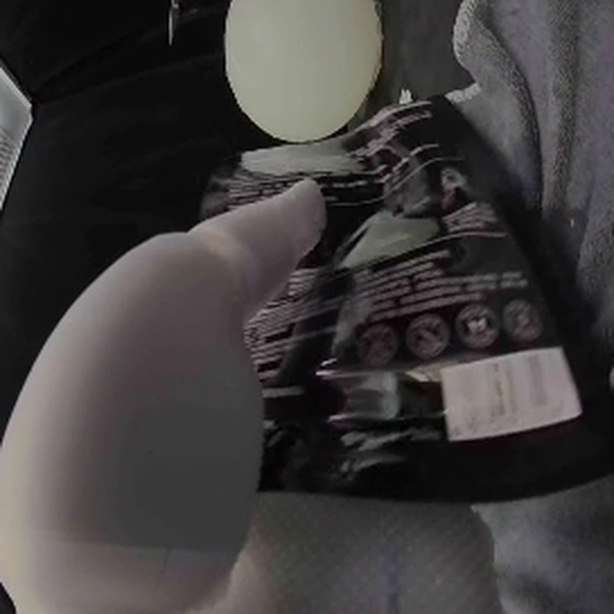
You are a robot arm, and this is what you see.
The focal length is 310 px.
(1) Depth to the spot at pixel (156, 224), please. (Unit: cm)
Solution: 82.0 cm
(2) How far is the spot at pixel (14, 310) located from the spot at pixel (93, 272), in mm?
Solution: 449 mm
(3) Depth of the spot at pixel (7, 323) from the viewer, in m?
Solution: 0.803 m
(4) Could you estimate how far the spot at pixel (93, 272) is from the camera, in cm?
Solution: 80.8 cm
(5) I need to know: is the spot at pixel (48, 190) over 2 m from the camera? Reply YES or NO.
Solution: NO
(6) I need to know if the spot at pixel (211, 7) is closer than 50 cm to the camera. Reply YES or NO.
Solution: NO
